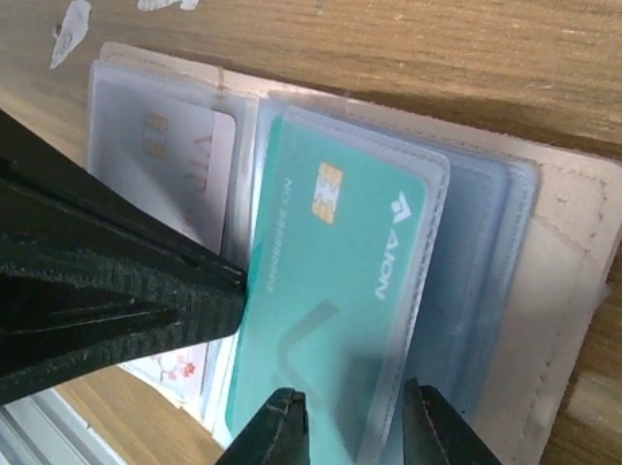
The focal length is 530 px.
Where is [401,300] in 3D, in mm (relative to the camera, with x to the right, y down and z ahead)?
(17, 13, 99)

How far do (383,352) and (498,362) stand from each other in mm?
22

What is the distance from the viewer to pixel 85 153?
0.20m

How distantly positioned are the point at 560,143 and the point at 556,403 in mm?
47

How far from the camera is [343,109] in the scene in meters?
0.12

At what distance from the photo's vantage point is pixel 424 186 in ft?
0.31

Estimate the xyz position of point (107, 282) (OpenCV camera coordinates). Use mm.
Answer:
(-45, 11, 119)

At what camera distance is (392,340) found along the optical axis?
4.00 inches

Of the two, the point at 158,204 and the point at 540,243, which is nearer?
the point at 540,243

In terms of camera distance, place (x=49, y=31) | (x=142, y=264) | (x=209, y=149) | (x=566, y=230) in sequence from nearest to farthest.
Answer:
(x=566, y=230), (x=142, y=264), (x=209, y=149), (x=49, y=31)

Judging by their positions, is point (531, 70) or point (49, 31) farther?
point (49, 31)

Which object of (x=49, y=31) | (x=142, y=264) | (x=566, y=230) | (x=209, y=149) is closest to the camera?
(x=566, y=230)

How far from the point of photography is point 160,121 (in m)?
0.15

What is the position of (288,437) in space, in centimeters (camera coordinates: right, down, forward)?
(-0.3, 3.1, 8.0)

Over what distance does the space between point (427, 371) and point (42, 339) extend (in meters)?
0.10

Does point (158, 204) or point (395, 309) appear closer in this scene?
point (395, 309)

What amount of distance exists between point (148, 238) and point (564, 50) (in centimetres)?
9.7

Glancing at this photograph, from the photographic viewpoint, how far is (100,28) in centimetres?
18.4

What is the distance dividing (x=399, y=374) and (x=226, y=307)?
4.9 cm

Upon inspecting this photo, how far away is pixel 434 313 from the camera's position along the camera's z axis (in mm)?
104

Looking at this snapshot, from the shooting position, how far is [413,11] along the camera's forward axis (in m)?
0.10

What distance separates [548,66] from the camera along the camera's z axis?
87mm

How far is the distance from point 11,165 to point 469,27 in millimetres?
100
